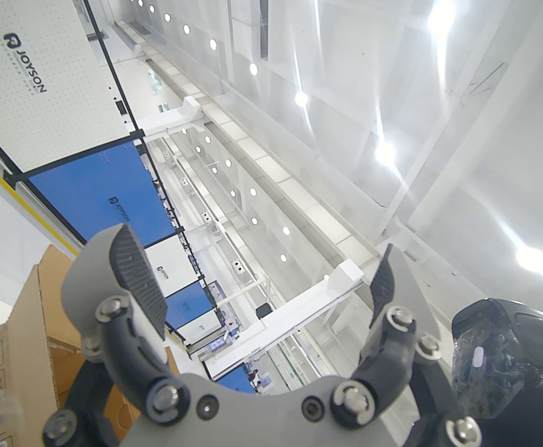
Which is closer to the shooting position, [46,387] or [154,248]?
[46,387]

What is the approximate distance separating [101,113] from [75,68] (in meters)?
0.343

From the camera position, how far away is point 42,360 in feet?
0.667

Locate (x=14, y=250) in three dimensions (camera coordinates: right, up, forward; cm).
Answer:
(-177.1, -18.2, 155.1)

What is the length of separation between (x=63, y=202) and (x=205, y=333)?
452.1 cm

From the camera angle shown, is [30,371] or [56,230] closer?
[30,371]

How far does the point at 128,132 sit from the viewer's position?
2127 millimetres

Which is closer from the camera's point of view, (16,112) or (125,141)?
(16,112)

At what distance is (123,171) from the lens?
2310 mm

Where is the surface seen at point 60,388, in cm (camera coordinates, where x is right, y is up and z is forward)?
(-42.8, -33.5, 45.0)

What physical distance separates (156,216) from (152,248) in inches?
21.76

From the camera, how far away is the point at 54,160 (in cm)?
192.4

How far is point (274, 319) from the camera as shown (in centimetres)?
596.4

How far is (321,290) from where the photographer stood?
20.001 feet

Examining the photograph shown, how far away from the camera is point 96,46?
1.766 meters

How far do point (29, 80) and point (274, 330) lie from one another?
585.7 centimetres

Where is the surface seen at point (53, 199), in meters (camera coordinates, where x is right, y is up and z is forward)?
(-1.978, 0.221, 2.111)

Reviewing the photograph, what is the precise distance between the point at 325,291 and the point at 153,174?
4851 mm

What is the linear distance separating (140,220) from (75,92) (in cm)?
140.6

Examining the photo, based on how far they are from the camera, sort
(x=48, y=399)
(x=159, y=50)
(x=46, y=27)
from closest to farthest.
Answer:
(x=48, y=399) < (x=46, y=27) < (x=159, y=50)

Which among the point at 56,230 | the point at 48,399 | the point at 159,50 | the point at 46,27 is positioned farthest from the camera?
the point at 159,50

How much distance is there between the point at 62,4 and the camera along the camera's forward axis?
140.5 cm

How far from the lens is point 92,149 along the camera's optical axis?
6.691ft
